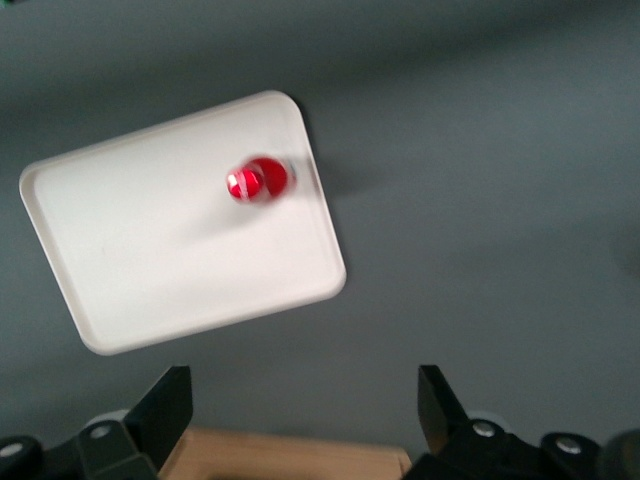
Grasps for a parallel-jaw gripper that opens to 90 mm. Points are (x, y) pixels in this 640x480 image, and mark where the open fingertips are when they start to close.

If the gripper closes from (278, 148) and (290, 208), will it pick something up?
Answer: No

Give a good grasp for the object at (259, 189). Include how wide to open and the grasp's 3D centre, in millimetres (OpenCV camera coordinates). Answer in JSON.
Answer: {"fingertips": [[252, 153], [264, 213]], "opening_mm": 52, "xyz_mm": [-57, -49, 335]}

